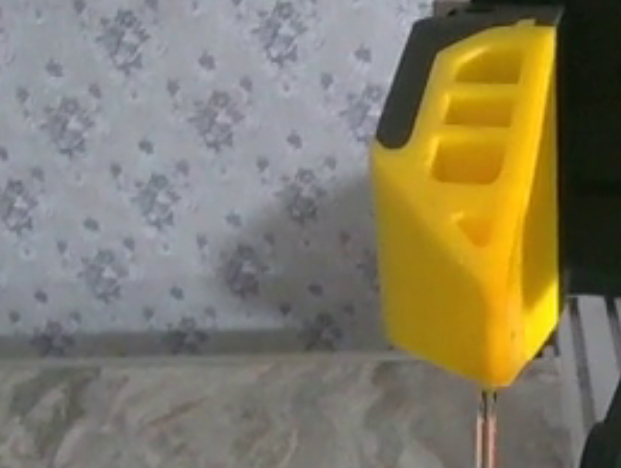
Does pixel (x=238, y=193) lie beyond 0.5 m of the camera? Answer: Yes
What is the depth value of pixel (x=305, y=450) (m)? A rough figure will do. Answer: Roughly 0.63 m from the viewpoint.
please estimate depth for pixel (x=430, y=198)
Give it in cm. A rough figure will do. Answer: Roughly 13 cm.
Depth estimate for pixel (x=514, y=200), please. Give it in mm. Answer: 128 mm.
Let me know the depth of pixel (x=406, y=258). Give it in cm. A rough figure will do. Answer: Pixel (x=406, y=258) sits about 14 cm away.
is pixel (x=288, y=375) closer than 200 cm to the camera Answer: Yes
